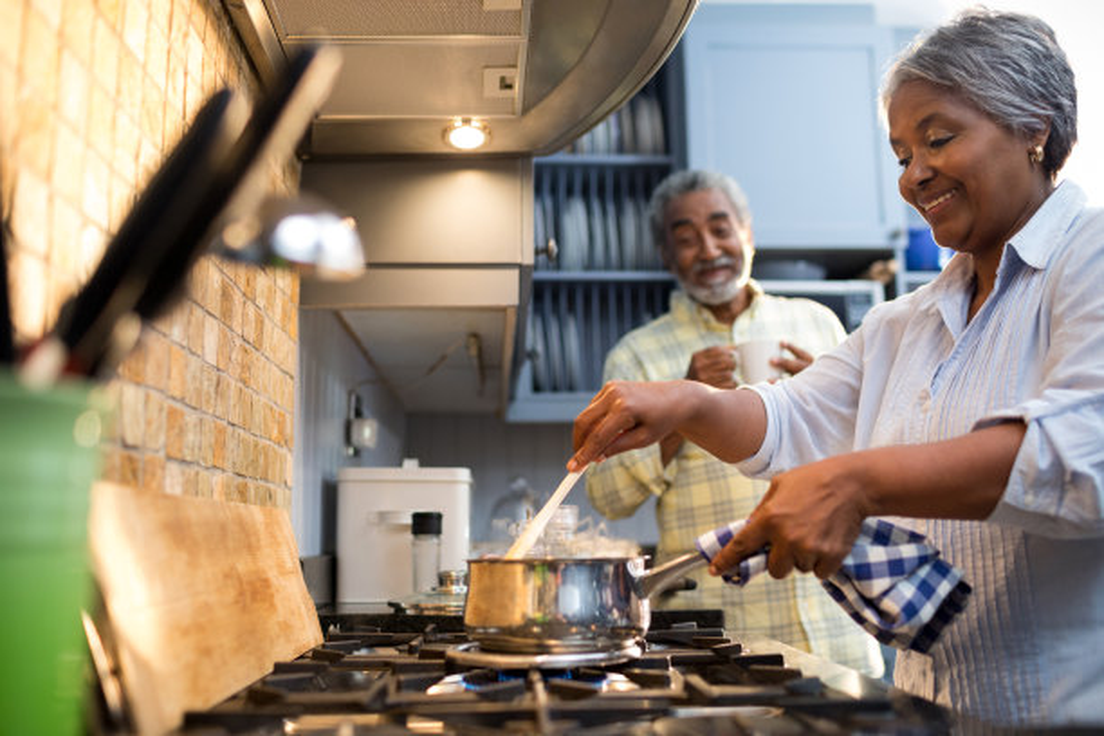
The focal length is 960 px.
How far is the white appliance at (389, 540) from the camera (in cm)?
177.0
